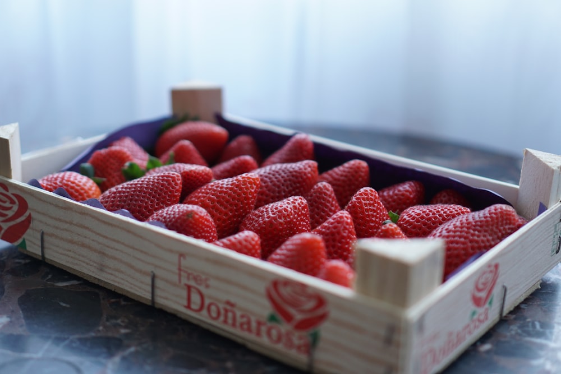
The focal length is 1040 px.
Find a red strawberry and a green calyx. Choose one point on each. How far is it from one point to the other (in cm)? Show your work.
Red strawberry: at (476, 233), depth ≈ 58.3 cm
Green calyx: at (176, 122), depth ≈ 82.0 cm
Offset across the image ≈ 20.7 cm
Depth offset = 82.0 - 58.3 = 23.7 cm
Distance = √(offset across the image² + depth offset²) = √(20.7² + 23.7²) = 31.5 cm
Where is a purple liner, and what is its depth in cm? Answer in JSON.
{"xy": [322, 153], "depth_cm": 73.5}
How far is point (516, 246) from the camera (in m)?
0.574
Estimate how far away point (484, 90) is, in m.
1.076
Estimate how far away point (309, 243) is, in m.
0.550
